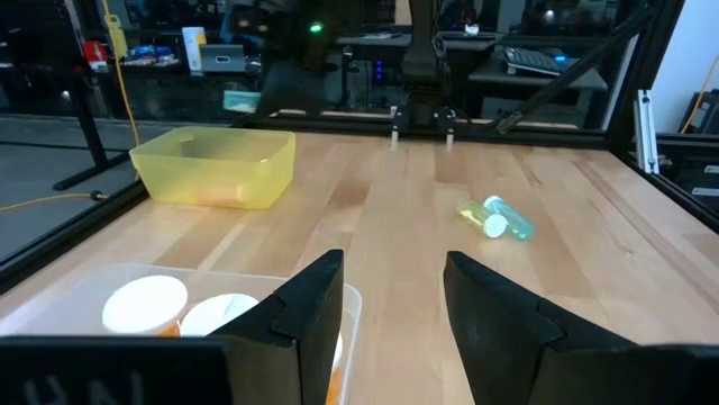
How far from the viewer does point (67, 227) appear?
40.9 centimetres

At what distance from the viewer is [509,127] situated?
770mm

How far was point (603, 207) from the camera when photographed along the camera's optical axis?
0.52 meters

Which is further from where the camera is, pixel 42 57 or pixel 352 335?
pixel 42 57

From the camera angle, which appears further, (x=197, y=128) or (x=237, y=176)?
(x=197, y=128)

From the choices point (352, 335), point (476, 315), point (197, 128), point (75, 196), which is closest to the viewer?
point (476, 315)

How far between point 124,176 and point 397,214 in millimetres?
3082

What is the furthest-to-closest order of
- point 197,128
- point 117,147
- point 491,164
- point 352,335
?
point 117,147 → point 491,164 → point 197,128 → point 352,335

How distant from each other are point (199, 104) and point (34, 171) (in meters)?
1.38

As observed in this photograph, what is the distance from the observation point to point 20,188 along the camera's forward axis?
2.56 meters

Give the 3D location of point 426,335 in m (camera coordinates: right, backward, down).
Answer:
(0.054, -0.306, 0.110)

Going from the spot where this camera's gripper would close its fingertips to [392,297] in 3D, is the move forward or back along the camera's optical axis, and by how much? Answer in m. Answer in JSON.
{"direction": "forward", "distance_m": 0.237}

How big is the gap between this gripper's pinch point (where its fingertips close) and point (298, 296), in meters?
0.04

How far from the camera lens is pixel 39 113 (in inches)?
147.59

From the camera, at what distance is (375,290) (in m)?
0.35

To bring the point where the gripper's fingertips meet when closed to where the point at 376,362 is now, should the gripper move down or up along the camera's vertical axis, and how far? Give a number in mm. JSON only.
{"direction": "down", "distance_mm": 103}

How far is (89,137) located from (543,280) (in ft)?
11.54

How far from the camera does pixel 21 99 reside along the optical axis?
3.68 metres

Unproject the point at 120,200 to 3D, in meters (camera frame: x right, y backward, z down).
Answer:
(-0.321, -0.478, -0.007)

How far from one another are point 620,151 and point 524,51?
817 mm

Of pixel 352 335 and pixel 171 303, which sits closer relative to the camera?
pixel 171 303

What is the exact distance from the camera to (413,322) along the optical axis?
0.32 meters

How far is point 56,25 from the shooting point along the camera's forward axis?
2.18 meters

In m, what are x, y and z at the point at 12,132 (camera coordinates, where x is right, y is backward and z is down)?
(-3.527, -3.632, -0.741)

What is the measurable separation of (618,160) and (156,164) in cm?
80.8

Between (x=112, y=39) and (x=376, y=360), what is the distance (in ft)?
9.46

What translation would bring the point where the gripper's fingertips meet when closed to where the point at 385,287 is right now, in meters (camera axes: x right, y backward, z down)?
(0.013, -0.251, 0.062)
